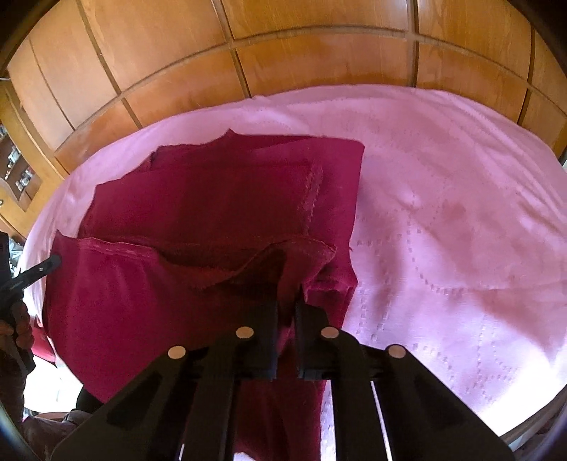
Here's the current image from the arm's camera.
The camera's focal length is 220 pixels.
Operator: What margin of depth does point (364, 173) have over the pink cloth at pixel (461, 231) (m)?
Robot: 0.057
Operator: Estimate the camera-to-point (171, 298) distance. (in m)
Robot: 0.170
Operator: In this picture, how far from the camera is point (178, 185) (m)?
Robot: 0.249
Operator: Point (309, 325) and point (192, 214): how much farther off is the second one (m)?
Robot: 0.131
